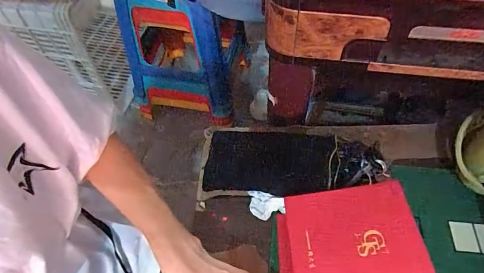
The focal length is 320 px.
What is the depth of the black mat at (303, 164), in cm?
47.5
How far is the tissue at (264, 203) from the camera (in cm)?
44.8
